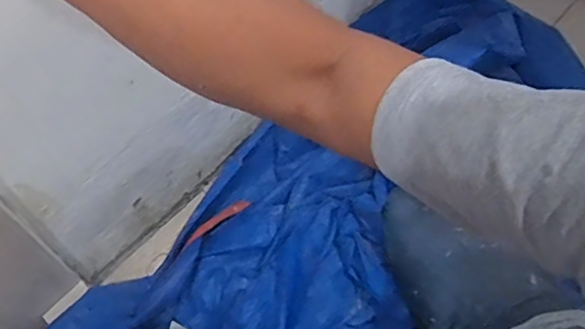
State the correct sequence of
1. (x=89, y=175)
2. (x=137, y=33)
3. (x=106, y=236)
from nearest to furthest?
(x=137, y=33) < (x=89, y=175) < (x=106, y=236)

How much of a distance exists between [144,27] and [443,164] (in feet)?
0.593

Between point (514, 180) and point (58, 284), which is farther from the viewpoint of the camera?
point (58, 284)

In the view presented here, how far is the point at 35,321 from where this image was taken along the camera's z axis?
0.883 metres

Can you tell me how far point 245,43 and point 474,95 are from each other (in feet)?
0.428

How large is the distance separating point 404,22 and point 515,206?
0.935 m

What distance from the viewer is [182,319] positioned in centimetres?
95.1

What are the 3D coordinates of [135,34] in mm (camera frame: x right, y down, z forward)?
(-90, -74, 336)

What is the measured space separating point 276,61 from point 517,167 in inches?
5.77

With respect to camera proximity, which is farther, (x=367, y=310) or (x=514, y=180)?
(x=367, y=310)

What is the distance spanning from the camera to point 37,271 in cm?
82.1

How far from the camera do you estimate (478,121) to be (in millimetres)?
288

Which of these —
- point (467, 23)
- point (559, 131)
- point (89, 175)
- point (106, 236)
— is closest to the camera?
point (559, 131)

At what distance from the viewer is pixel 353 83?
0.346 metres

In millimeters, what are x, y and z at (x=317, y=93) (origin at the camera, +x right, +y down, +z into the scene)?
(15, -42, 347)

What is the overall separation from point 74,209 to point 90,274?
0.175m

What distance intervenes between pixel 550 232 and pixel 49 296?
800mm

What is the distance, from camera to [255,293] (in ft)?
3.039

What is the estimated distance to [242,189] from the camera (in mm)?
1073

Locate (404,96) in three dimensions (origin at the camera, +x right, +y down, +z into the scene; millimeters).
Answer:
(59, -36, 310)

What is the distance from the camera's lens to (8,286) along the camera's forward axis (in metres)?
0.779

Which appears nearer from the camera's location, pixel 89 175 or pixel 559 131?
pixel 559 131

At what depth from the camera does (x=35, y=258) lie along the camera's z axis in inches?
31.60
